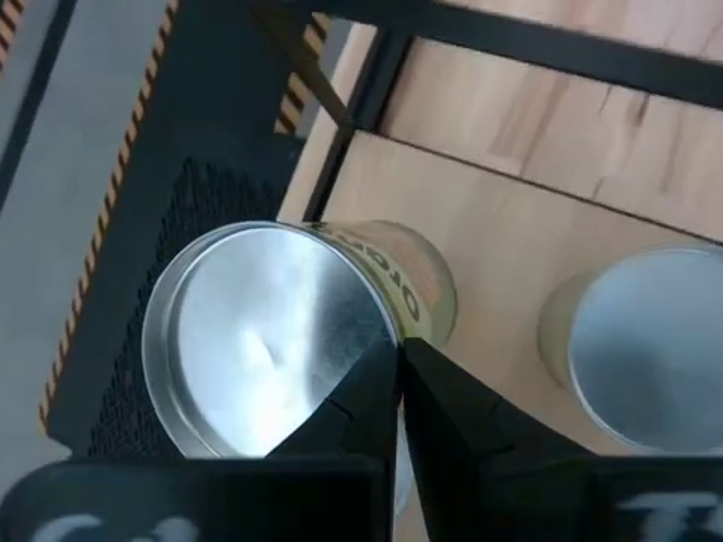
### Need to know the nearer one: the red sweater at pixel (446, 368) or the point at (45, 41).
not in view

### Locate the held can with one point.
(267, 339)

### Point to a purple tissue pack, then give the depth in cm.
purple tissue pack not visible

